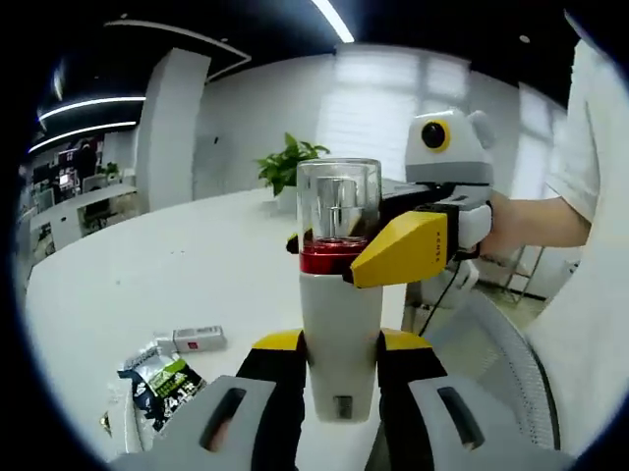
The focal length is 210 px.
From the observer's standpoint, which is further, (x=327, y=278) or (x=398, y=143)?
(x=398, y=143)

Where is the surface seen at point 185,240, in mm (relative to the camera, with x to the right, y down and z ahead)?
(-479, -2, 543)

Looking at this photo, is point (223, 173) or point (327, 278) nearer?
point (327, 278)

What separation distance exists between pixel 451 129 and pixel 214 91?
382.5cm

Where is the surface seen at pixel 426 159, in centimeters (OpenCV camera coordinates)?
(7.8, -7.0, 15.6)

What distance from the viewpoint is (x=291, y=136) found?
0.937 m

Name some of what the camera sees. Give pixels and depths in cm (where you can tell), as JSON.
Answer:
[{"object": "small white box", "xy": [197, 339], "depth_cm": 22.6}, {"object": "potted plant", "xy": [285, 163], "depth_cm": 92.0}, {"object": "mesh chair", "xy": [501, 364]}, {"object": "white table", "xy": [177, 275], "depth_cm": 38.3}, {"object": "skincare bottle", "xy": [339, 324], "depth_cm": 8.6}]

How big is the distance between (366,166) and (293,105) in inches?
103.16

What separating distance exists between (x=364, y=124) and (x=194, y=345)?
90.28 inches

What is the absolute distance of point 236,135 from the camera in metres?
2.398

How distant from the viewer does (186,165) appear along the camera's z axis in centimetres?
212.7

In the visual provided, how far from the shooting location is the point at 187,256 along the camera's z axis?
465 mm

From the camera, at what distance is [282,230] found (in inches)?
29.63

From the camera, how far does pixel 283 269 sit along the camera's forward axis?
19.73 inches

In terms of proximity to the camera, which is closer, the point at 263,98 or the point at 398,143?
the point at 398,143

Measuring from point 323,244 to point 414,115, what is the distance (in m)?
2.305

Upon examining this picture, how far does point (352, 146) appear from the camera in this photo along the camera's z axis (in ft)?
6.808

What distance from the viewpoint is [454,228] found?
9.1 centimetres
